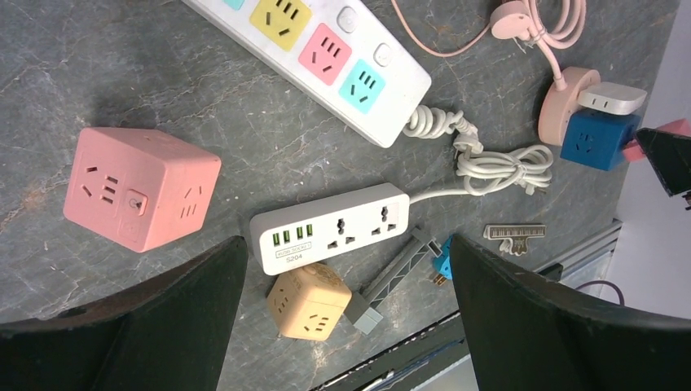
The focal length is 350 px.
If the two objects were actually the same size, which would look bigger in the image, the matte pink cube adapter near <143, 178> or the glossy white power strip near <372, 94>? The matte pink cube adapter.
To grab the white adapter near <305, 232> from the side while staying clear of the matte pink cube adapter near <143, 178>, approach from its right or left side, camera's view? Right.
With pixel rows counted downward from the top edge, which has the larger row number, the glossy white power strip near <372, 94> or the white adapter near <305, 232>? The white adapter.
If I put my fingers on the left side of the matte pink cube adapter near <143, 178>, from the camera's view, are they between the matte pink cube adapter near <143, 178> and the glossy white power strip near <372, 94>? No.
